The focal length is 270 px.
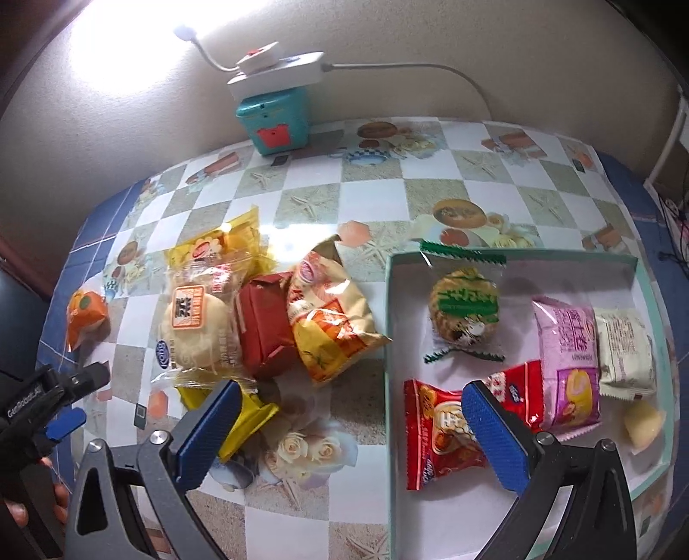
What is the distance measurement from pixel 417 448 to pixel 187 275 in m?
0.211

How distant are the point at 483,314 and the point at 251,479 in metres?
0.205

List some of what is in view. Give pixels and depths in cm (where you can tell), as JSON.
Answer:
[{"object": "table", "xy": [431, 172], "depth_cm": 25.7}, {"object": "tray", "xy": [645, 473]}]

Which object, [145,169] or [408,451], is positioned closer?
[408,451]

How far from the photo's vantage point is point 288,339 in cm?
16.9

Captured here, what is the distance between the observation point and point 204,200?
11.56 inches

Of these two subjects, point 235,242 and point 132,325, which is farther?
point 132,325

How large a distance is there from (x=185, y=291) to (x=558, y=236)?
340 mm

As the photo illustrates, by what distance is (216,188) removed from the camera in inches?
11.81

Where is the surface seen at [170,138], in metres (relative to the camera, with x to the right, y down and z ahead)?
(-0.310, -0.284, 0.313)

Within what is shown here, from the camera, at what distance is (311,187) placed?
0.882 ft

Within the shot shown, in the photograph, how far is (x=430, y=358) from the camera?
165 millimetres

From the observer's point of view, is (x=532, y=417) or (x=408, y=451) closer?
(x=532, y=417)

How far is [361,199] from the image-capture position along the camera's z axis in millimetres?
250

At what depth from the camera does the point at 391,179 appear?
0.258 meters

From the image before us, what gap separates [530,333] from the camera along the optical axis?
172 mm

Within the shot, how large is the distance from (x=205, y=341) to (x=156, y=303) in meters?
0.145

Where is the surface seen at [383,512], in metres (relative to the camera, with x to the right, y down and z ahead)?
(0.023, 0.144, 0.139)
